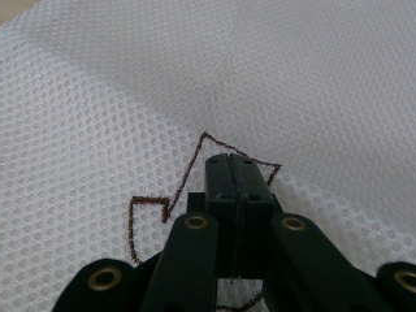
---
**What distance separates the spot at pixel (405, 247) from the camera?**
98 mm.

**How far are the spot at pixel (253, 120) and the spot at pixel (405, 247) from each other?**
75 mm.

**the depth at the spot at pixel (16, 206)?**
109 mm.

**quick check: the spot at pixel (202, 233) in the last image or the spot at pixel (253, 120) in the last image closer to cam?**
The spot at pixel (202, 233) in the last image.

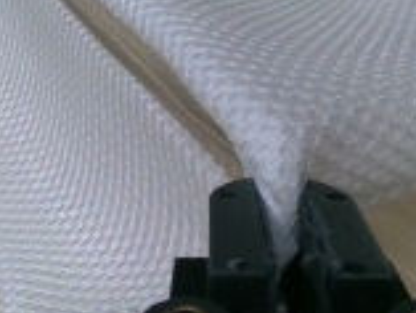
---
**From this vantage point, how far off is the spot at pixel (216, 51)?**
144 mm.

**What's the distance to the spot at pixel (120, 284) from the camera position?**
152 mm.

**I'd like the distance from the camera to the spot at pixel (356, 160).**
123 mm.

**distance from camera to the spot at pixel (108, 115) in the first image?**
126 mm.

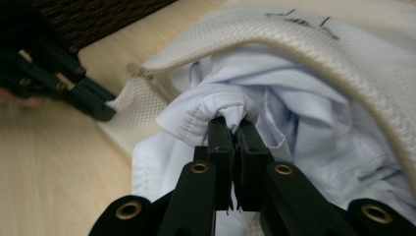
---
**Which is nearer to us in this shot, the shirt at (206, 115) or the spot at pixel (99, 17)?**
The shirt at (206, 115).

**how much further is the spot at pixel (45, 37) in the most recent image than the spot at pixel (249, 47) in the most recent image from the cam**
76 mm.

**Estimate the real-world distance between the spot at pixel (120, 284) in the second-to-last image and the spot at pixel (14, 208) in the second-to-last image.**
57 mm.

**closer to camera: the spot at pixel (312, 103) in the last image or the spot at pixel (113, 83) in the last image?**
The spot at pixel (312, 103) in the last image.

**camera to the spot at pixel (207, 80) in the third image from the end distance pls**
139 mm.

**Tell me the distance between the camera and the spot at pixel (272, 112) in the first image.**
134 mm.

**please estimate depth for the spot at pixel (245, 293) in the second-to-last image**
73 mm.

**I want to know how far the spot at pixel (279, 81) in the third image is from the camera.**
109 mm.

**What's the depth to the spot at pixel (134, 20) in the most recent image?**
339 mm.

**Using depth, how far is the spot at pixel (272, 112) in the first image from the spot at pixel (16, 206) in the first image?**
116 mm.

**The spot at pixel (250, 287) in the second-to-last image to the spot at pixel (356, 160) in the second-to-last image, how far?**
59 mm.

